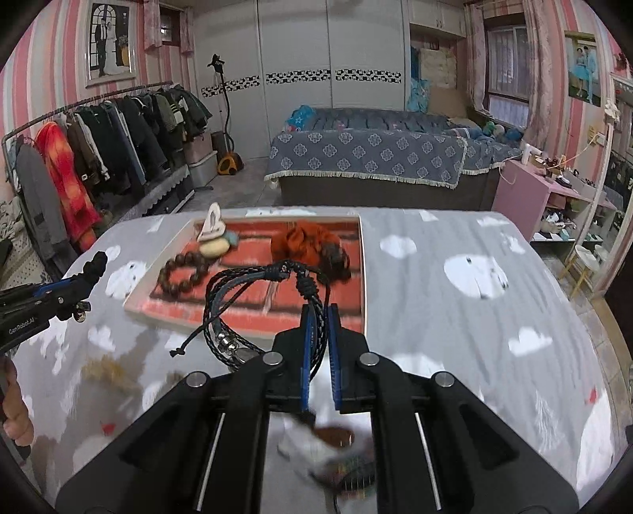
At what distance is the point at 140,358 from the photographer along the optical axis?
240 mm

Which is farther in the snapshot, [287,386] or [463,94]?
[463,94]

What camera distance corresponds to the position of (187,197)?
2.387m

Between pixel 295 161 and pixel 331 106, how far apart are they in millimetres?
2101

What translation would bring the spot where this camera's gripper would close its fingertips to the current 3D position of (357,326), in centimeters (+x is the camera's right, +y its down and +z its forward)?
(4.7, 5.1, 14.5)

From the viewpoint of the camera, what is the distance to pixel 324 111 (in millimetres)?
2768

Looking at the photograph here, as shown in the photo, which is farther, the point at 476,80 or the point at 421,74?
the point at 421,74

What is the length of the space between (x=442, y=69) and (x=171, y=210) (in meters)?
3.992

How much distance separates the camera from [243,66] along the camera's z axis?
8.451 feet

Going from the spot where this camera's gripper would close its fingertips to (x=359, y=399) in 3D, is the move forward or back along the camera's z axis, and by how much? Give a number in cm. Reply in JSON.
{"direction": "back", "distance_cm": 6.9}

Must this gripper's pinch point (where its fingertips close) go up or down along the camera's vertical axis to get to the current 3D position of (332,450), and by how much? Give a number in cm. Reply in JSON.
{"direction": "down", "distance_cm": 14.1}

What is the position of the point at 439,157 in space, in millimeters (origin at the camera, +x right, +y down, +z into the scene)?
(821, -621, 1389)

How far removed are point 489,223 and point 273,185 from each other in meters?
1.349

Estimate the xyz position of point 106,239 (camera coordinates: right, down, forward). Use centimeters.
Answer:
(-56.0, -3.3, 47.5)

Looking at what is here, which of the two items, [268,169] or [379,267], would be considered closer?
[379,267]

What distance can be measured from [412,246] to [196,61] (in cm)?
395.2

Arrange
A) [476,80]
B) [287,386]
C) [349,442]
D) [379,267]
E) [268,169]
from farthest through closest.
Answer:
[476,80], [268,169], [379,267], [349,442], [287,386]

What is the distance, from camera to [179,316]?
296mm

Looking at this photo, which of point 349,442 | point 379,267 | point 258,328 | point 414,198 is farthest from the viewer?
point 414,198

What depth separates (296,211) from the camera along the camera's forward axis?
50.0 cm

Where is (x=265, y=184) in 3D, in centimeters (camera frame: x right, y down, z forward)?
(-56.7, -75.7, 263.2)

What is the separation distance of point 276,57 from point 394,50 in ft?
5.307

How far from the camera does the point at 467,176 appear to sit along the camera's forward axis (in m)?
1.447

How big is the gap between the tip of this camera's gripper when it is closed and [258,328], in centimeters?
17.7

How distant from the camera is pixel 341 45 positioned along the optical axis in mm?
2378

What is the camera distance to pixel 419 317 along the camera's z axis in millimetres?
271

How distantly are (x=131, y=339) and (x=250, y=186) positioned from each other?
2.547 meters
